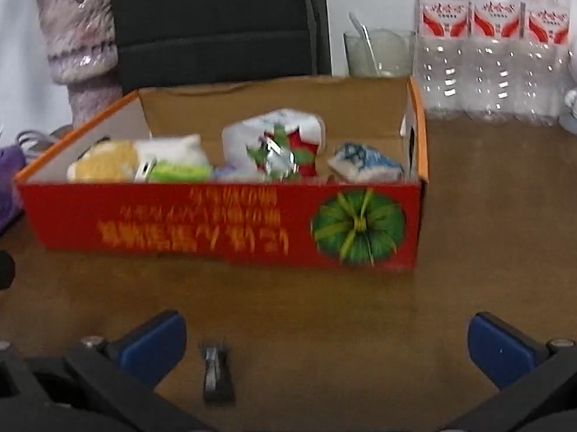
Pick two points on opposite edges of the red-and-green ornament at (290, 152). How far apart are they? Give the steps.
True size ≈ 6.0 cm
Opposite edges: (246, 149), (316, 154)
Apparent size = sqrt((316 - 246)^2 + (154 - 149)^2) = 70 px
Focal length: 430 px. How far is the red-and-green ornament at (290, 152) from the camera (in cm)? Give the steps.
Depth = focal length * true size / apparent size = 430 * 6.0 / 70 = 36.9 cm
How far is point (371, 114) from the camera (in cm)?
45.5
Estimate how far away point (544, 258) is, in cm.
28.4
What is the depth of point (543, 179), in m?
0.380
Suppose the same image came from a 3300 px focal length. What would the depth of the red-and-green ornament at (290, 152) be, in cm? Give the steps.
Depth = focal length * true size / apparent size = 3300 * 6.0 / 70 = 282.9 cm
